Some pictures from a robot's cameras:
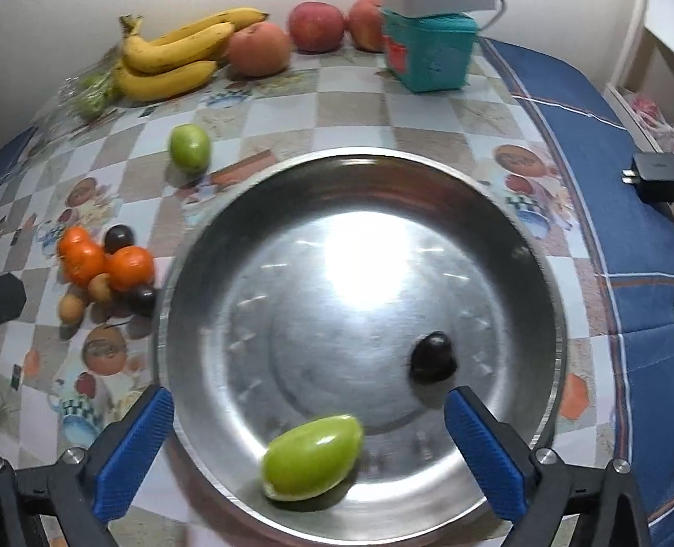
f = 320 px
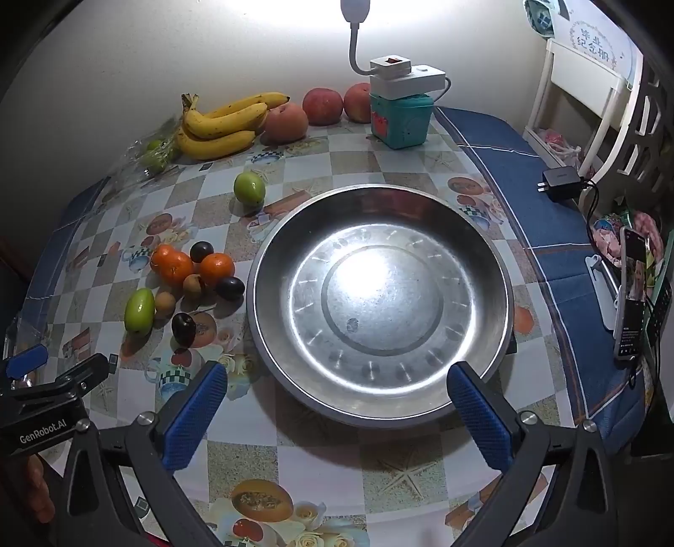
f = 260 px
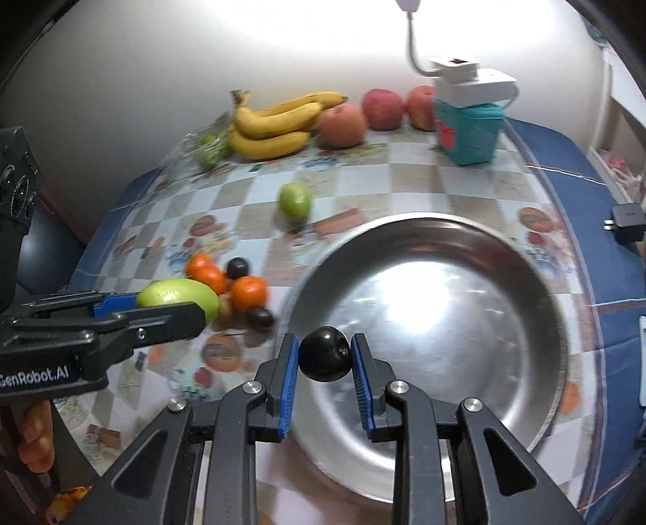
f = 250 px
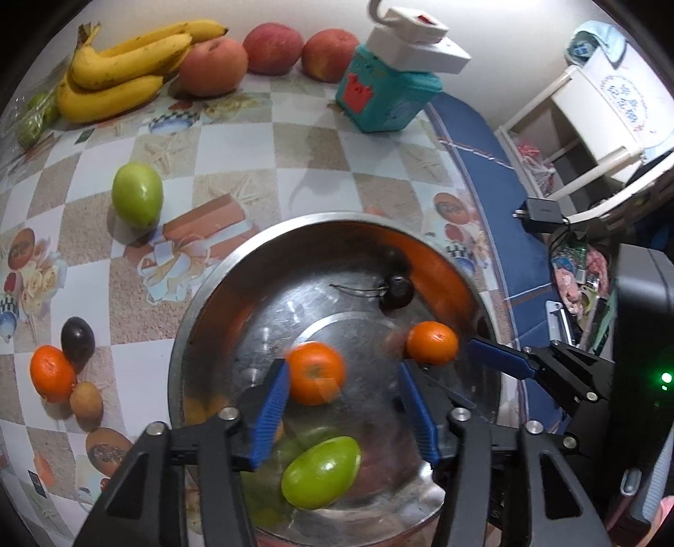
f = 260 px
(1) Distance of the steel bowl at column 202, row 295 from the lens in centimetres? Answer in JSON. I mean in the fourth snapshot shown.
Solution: {"answer_cm": 12.1}
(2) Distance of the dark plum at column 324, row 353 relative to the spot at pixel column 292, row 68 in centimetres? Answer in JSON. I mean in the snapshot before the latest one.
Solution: {"answer_cm": 50.2}
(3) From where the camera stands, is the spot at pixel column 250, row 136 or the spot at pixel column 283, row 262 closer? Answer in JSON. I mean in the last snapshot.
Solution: {"answer": "spot at pixel column 283, row 262"}
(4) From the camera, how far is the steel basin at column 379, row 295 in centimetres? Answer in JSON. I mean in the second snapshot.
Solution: {"answer_cm": 24.0}
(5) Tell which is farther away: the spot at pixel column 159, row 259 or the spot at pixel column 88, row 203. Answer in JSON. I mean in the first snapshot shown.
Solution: {"answer": "spot at pixel column 88, row 203"}
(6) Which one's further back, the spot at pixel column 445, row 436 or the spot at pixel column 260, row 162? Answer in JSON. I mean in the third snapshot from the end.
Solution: {"answer": "spot at pixel column 260, row 162"}
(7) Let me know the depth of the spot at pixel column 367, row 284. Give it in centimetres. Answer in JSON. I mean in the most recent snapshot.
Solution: {"answer_cm": 19.3}
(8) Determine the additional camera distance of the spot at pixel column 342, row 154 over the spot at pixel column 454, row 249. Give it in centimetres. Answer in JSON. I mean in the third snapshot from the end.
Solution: {"answer_cm": 9.6}
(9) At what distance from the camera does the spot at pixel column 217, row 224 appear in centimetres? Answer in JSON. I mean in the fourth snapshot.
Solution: {"answer_cm": 16.3}
